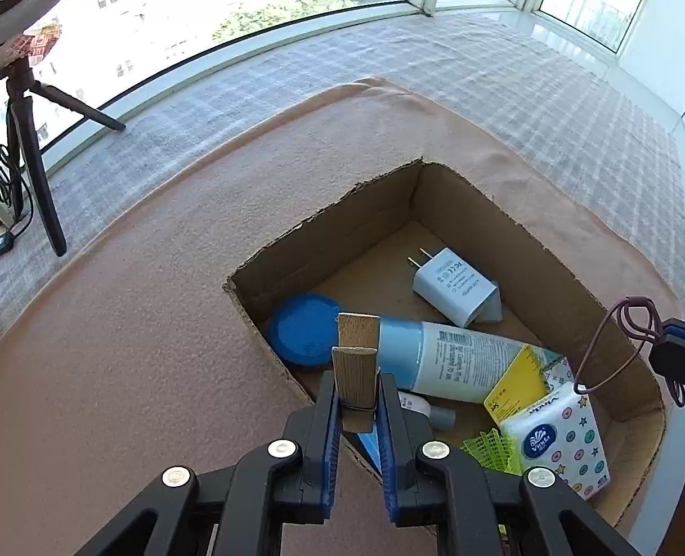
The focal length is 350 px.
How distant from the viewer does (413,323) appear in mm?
207

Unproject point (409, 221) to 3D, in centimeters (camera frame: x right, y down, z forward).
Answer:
(5.5, -4.7, 27.9)

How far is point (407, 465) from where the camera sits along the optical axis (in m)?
0.074

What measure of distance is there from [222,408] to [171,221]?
16.9cm

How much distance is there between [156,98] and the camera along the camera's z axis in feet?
1.250

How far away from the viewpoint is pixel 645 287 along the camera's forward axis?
27.2 centimetres

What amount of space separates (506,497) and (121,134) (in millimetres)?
493

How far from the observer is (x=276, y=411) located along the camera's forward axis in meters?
0.206

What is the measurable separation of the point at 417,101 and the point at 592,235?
10.26 inches

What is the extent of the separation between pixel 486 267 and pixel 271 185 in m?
0.196

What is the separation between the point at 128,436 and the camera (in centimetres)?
18.7

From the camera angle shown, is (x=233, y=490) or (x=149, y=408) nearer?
(x=233, y=490)

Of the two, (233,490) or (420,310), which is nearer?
(233,490)

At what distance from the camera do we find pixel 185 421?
197 mm

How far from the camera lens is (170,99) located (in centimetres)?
38.8

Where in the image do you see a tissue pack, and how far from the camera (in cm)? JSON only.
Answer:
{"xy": [562, 433], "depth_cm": 14.9}

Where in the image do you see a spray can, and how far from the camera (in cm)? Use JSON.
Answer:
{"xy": [460, 360], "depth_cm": 19.1}

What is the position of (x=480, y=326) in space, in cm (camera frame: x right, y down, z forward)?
(10.1, 3.5, 23.7)

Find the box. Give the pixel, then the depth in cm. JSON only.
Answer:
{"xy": [469, 222], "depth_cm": 24.0}

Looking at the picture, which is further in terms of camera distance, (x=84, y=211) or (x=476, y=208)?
(x=84, y=211)
